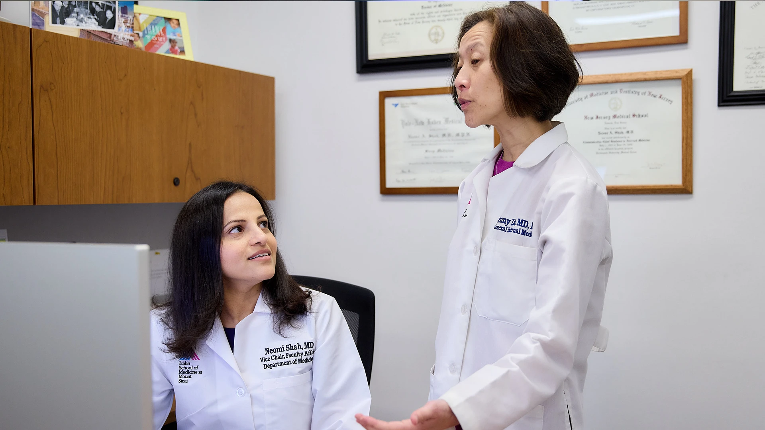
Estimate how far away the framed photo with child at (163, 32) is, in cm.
211.5
